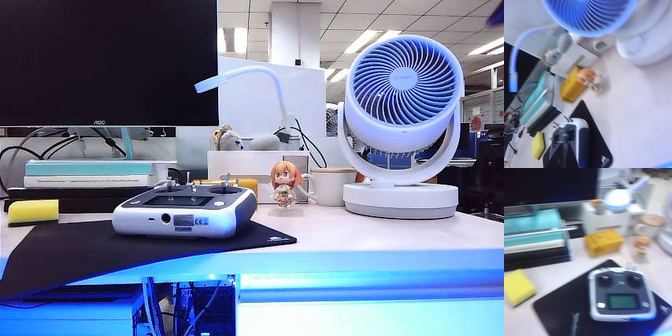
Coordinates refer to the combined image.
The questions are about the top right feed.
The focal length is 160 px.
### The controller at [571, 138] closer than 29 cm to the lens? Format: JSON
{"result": false}

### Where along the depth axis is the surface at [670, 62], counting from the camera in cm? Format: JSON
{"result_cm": 36.1}

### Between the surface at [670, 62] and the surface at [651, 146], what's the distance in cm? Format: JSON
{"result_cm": 18.2}

